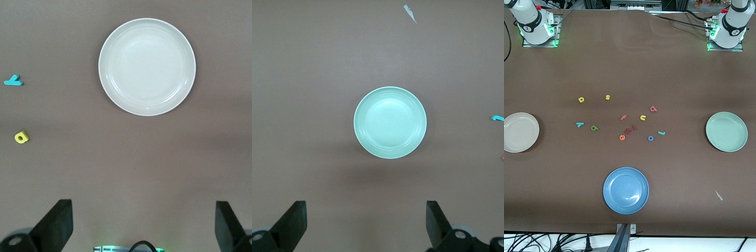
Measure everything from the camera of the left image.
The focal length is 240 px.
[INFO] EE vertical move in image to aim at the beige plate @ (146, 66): Up
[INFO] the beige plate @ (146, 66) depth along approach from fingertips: 36.7 centimetres
